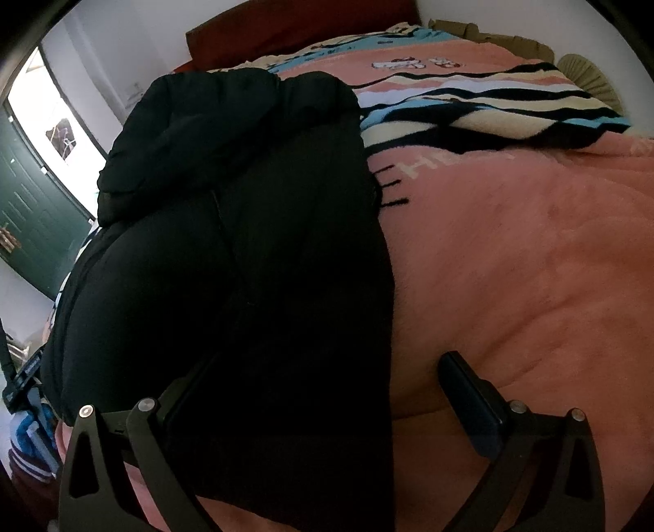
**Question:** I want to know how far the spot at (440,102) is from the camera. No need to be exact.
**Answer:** approx. 0.20 metres

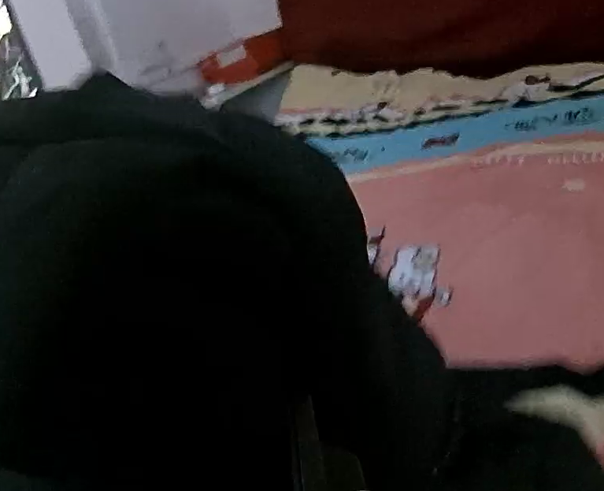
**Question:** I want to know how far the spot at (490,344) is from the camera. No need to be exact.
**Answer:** approx. 0.43 metres

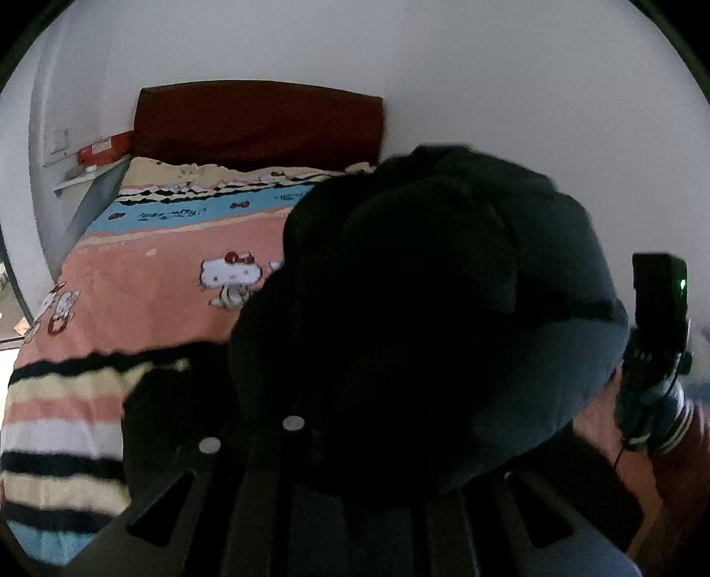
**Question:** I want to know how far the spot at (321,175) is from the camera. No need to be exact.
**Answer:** approx. 1.22 metres

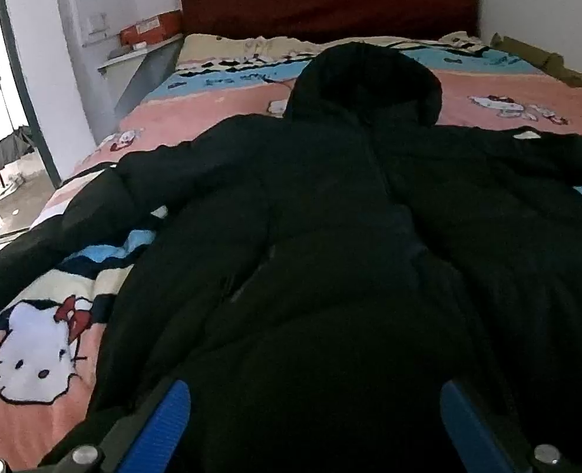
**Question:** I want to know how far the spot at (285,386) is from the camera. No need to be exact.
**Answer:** approx. 0.16 metres

